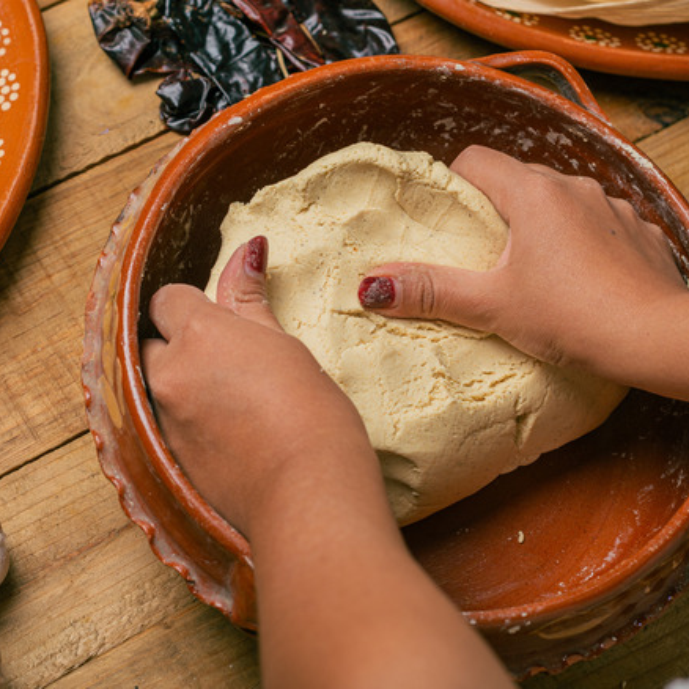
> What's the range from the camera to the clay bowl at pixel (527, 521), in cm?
58.9 cm
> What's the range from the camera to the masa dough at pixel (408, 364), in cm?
55.1 cm
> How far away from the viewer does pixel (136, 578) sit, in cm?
61.1 cm
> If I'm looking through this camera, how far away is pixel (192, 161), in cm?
55.8 cm
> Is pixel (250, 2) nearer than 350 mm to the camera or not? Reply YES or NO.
NO
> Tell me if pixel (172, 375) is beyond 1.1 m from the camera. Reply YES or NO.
NO
